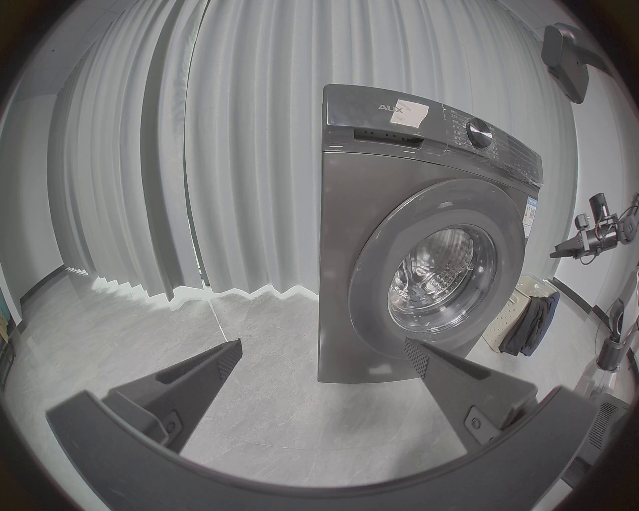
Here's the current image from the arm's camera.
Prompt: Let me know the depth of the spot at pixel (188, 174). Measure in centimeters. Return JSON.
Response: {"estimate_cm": 68.2}

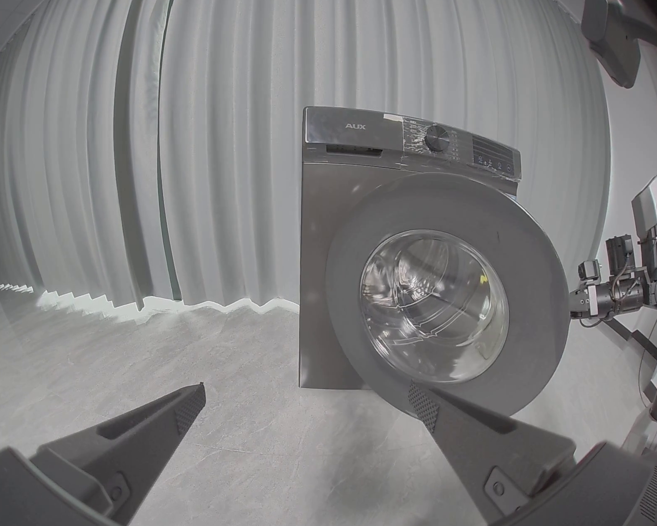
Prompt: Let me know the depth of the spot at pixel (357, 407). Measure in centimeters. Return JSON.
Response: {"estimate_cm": 64.2}

